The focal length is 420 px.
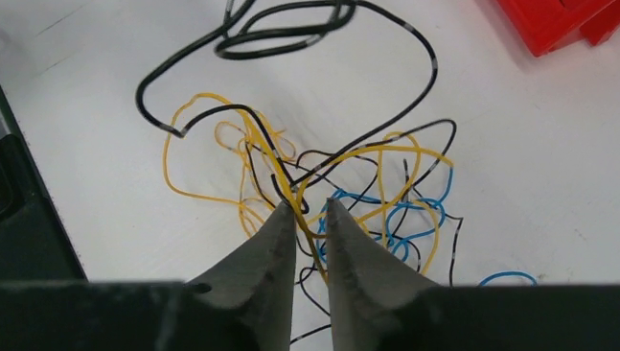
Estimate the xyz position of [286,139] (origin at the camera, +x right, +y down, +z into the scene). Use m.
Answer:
(-0.017, -0.025, 0.291)

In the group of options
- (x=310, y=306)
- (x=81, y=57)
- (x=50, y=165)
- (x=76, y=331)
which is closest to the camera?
(x=76, y=331)

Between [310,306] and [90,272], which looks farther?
[90,272]

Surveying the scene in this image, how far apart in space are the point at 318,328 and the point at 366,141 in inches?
4.86

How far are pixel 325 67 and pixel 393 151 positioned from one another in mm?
82

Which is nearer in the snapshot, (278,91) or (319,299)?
(319,299)

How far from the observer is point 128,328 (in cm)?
3.2

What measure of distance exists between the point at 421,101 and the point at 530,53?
3.38 inches

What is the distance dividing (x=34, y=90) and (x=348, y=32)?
0.259 m

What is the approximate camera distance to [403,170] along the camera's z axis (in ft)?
0.894

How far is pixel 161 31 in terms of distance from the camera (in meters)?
0.336

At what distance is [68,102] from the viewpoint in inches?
12.84

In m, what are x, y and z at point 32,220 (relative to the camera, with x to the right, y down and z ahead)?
(-0.199, 0.032, 0.298)

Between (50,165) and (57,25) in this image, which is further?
(57,25)

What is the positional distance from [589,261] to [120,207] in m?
0.303

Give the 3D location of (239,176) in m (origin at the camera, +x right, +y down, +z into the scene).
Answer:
(-0.049, 0.001, 0.287)

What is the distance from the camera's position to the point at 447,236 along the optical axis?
0.256 metres

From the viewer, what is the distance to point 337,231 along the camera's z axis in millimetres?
110

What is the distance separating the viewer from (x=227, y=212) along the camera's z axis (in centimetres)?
28.0

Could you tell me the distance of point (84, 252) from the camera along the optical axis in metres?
0.285

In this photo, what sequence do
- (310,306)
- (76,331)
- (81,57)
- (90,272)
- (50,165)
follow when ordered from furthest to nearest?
(81,57), (50,165), (90,272), (310,306), (76,331)

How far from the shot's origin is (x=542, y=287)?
34 mm

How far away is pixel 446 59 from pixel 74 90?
0.950 feet
